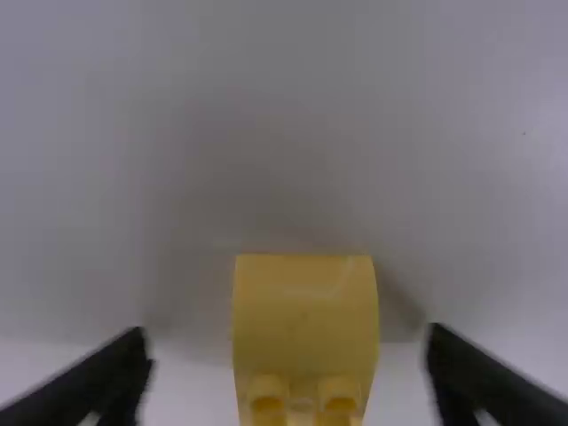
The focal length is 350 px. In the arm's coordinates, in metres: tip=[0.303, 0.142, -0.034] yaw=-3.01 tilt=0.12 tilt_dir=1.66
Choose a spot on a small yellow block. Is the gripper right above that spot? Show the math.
Small yellow block: pixel (306, 314)
Where the gripper would land: (287, 344)
Error right in the picture ≈ 0.005 m
Error up in the picture ≈ 0.023 m
Picture right, in the arm's axes = (cos(yaw), sin(yaw)) = (cos(-3.01), sin(-3.01)) = (-0.991, -0.131)
Picture up, in the arm's axes = (-sin(yaw), cos(yaw)) = (0.131, -0.991)
Move = error right * picture right + error up * picture up = 0.005 * (-0.991, -0.131) + 0.023 * (0.131, -0.991) = (-0.002, -0.023) m
Target = tip + move = (0.303, 0.142) + (-0.002, -0.023) = (0.301, 0.119) m
Distance to move = sqrt((-0.002)^2 + (-0.023)^2) = 0.023 m
Lined up (within 0.02 m)? 0.023 >= 0.02, so no
